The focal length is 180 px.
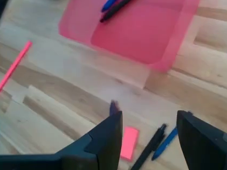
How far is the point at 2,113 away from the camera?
1.393 ft

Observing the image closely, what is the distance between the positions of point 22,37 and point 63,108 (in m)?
0.223

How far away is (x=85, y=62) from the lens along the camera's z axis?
33.5 cm

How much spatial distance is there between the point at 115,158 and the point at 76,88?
260mm

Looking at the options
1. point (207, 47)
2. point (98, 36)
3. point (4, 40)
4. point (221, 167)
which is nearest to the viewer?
point (221, 167)

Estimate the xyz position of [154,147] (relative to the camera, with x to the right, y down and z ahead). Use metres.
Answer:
(0.058, 0.089, 0.244)

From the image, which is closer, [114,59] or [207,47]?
[207,47]

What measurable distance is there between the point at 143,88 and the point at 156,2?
5.72 inches

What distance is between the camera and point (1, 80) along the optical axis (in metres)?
0.449

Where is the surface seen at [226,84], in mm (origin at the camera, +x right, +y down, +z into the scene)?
(148, 0, 214)

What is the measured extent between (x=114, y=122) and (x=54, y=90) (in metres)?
0.297

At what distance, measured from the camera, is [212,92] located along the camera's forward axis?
0.220 m

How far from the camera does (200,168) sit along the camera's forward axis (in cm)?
7.2

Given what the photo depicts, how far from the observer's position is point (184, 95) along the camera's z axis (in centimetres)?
23.8

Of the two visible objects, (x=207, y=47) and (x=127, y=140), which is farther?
(x=127, y=140)

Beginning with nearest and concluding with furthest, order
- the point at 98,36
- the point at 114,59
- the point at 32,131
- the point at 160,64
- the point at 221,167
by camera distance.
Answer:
1. the point at 221,167
2. the point at 160,64
3. the point at 114,59
4. the point at 98,36
5. the point at 32,131

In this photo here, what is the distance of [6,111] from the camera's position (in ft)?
1.381

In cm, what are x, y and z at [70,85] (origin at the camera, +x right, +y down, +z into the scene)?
(-7.9, 0.2, 34.2)

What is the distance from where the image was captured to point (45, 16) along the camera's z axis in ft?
1.366

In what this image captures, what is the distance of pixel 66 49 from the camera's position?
0.365m

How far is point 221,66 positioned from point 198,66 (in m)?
0.029

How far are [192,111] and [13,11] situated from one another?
0.496 m

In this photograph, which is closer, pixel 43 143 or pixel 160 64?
pixel 160 64
